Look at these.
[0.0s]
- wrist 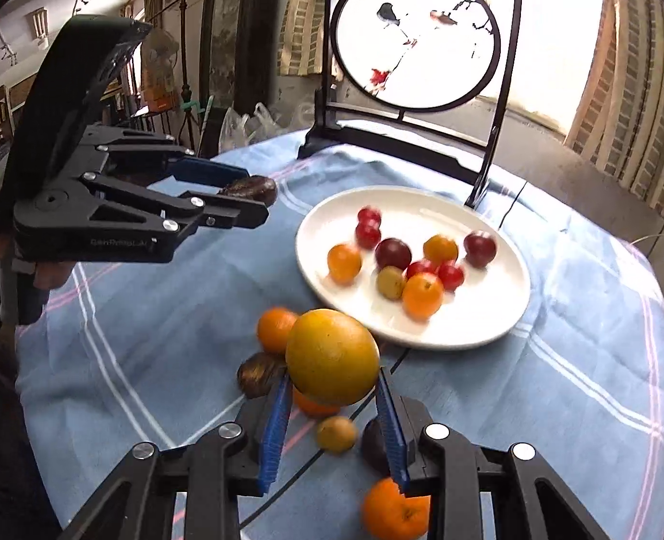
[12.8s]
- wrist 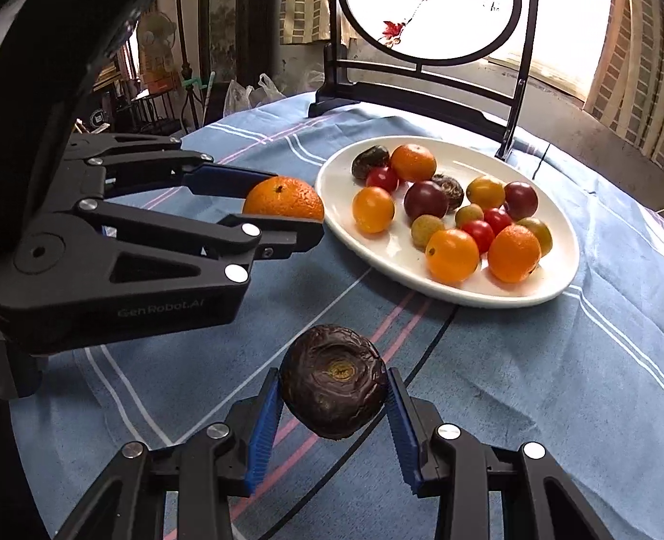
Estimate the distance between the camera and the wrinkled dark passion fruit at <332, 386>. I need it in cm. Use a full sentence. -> Seen from the camera, the wrinkled dark passion fruit at <332, 386> lies at a depth of 10.0cm.
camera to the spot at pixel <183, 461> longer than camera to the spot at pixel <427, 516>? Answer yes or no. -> no
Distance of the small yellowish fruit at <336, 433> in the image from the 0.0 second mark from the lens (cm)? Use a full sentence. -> The small yellowish fruit at <336, 433> in the image from the 0.0 second mark has a depth from the camera of 16.7cm.
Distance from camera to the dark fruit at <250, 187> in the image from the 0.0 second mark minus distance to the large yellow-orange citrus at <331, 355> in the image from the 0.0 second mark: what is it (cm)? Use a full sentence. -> Taking the large yellow-orange citrus at <331, 355> in the image from the 0.0 second mark as the reference, the dark fruit at <250, 187> in the image from the 0.0 second mark is farther away by 7.4cm.
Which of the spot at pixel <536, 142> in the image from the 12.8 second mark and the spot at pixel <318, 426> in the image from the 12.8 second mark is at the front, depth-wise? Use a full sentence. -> Of the spot at pixel <318, 426> in the image from the 12.8 second mark and the spot at pixel <536, 142> in the image from the 12.8 second mark, the one nearer the lens is the spot at pixel <318, 426> in the image from the 12.8 second mark.
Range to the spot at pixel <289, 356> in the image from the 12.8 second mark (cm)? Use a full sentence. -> The estimated depth of the spot at pixel <289, 356> in the image from the 12.8 second mark from the camera is 11.4cm.
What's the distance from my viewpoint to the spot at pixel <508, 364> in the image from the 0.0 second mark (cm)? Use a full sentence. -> The depth of the spot at pixel <508, 364> in the image from the 0.0 second mark is 22.6cm.
